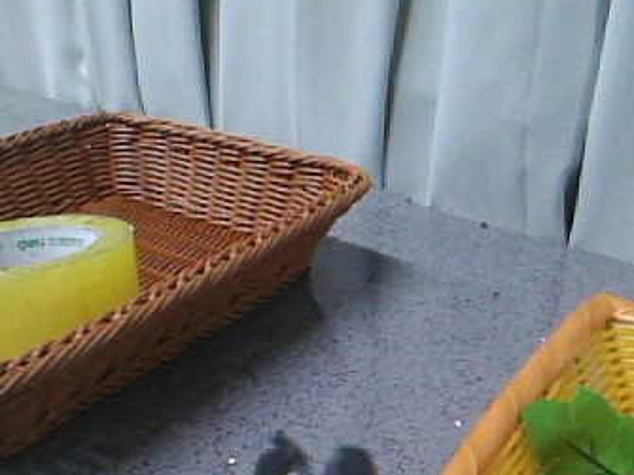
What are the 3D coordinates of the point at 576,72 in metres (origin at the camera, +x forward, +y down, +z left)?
(0.625, -0.110, -0.173)

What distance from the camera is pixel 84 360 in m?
0.392

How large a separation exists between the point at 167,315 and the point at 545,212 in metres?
0.335

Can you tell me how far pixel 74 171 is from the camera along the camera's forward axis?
26.17 inches

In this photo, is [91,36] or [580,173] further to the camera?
[91,36]

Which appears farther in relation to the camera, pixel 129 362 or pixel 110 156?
pixel 110 156

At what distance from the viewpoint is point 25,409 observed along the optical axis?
392 mm

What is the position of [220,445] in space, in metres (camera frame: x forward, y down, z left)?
(0.432, 0.098, 0.045)

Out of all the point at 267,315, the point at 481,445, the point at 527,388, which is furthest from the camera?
the point at 267,315

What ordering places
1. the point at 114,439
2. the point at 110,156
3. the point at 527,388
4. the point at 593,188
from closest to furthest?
the point at 527,388, the point at 114,439, the point at 593,188, the point at 110,156

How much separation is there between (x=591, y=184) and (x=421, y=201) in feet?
0.477

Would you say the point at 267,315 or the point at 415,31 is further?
the point at 415,31

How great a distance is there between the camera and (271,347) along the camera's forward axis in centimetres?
51.8

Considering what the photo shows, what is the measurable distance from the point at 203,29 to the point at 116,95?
13.0 centimetres

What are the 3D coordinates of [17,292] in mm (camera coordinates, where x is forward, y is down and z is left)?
(413, 25, 133)

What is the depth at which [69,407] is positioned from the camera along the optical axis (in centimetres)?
42.8

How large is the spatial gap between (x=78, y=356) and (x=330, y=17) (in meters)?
0.428

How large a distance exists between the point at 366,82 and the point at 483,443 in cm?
45.1

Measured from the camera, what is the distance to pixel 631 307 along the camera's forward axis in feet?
1.459

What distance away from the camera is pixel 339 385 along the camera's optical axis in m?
0.487

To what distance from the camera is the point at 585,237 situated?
665 mm

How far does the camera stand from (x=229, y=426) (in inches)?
17.60

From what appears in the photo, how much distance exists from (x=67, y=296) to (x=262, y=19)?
409 mm
